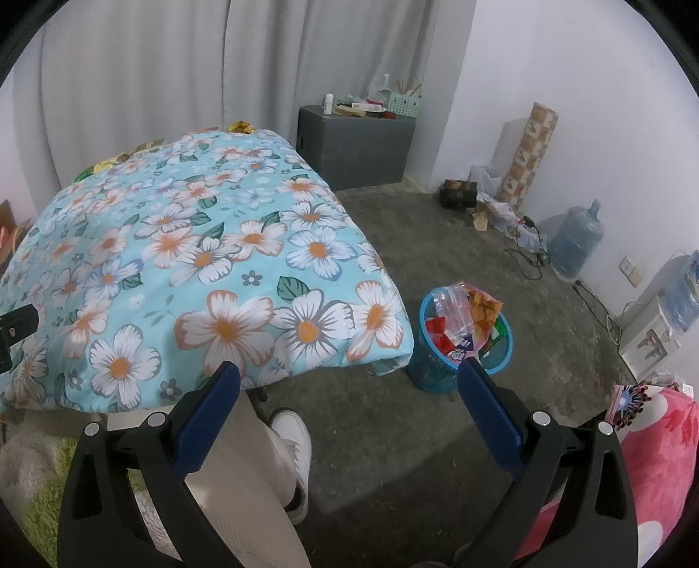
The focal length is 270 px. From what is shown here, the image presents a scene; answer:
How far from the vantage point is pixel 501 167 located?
1479mm

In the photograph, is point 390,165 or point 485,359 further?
point 390,165

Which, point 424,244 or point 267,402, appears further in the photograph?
point 424,244

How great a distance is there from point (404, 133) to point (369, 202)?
1.473 feet

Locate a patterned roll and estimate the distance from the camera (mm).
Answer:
(527, 153), 1128 mm

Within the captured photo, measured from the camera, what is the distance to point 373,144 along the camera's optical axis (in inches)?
47.49

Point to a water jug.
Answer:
(576, 244)

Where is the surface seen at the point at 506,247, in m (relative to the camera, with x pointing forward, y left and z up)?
(1.211, -0.828, 0.210)

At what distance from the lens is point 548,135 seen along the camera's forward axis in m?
1.001

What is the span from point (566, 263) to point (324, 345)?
155.0 centimetres

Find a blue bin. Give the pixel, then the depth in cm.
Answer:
(459, 344), 56.4 cm

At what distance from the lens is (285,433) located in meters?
0.492

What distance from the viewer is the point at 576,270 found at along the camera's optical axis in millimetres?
1095

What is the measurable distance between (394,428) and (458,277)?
2.113ft

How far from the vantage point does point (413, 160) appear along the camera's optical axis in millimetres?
1446

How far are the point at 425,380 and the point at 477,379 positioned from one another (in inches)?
23.15

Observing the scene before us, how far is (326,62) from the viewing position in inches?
39.54

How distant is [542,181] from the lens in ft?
3.991

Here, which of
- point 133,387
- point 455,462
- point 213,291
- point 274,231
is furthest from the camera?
point 455,462

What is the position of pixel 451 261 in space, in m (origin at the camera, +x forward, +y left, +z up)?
(1.055, -0.435, 0.110)

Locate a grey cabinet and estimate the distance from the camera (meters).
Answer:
(356, 143), 1.159 meters
